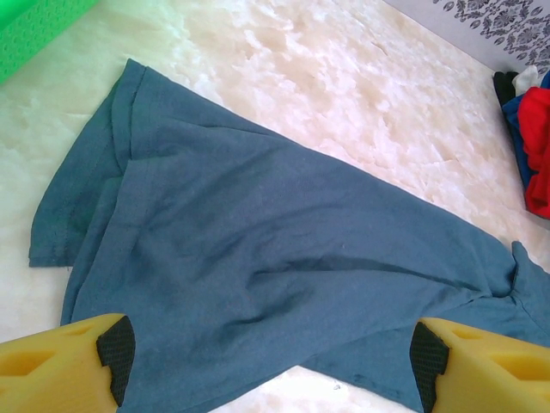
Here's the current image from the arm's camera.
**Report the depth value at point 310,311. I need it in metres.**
0.252

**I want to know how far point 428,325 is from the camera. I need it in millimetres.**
86

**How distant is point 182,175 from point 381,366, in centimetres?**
21.6

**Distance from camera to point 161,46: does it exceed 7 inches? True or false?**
true

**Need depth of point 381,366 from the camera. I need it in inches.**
10.6

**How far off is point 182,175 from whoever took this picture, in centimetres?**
24.9

